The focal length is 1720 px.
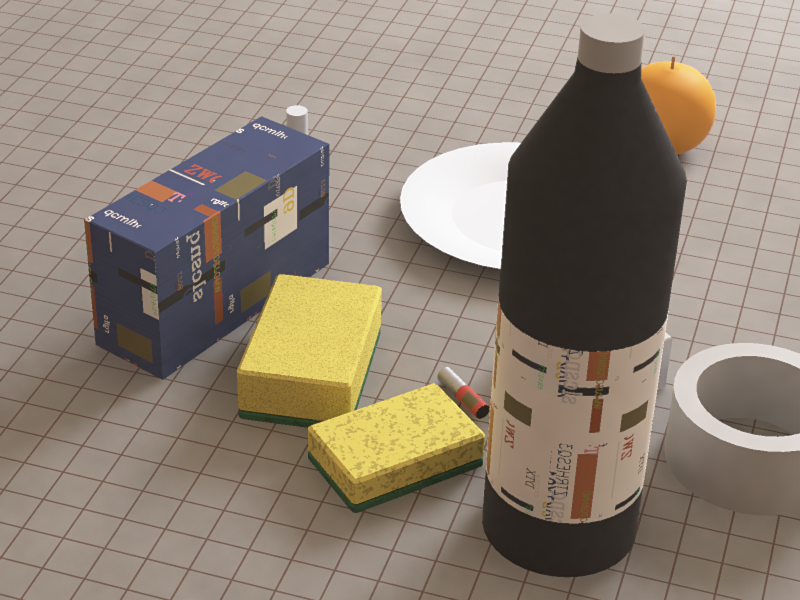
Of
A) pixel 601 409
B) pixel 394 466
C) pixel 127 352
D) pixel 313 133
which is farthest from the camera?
pixel 313 133

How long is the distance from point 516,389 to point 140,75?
2.063 feet

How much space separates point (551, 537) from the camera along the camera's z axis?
36.66 inches

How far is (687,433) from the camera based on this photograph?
993 mm

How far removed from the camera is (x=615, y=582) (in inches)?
37.19

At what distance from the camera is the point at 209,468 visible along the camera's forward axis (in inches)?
39.88

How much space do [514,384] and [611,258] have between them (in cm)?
10.0

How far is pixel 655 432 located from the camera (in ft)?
3.449

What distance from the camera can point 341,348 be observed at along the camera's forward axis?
105.0cm

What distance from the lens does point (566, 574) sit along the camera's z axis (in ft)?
3.102

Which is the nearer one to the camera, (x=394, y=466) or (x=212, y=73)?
(x=394, y=466)

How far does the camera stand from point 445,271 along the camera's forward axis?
46.77 inches

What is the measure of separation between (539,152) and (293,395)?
27.6cm

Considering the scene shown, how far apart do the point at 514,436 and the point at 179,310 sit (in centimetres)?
26.1

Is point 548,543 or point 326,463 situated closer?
point 548,543

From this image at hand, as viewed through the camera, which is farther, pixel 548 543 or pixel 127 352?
pixel 127 352

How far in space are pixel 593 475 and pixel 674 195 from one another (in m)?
0.165

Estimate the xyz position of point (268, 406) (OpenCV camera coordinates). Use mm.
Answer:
(-79, 64, 1040)

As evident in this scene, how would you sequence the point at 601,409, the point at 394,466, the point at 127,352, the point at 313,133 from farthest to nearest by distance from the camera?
the point at 313,133 > the point at 127,352 > the point at 394,466 > the point at 601,409

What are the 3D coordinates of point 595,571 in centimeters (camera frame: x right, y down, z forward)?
(10.8, 15.0, 94.9)

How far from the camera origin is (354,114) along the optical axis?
4.480 ft

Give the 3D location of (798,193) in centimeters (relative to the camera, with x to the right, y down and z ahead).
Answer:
(29.7, -7.9, 128.5)

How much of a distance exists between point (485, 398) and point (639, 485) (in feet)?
0.530
